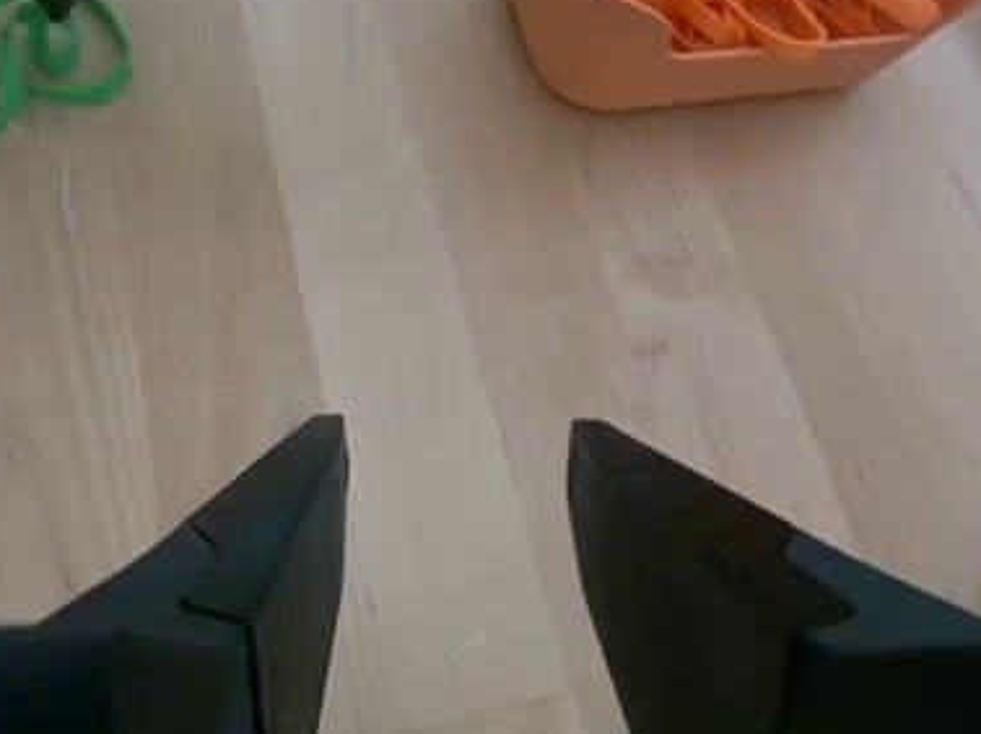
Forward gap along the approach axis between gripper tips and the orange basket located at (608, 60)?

Approximately 16.5 cm.

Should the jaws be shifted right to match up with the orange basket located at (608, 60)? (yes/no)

yes

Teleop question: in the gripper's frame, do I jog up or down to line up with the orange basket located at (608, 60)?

Up.

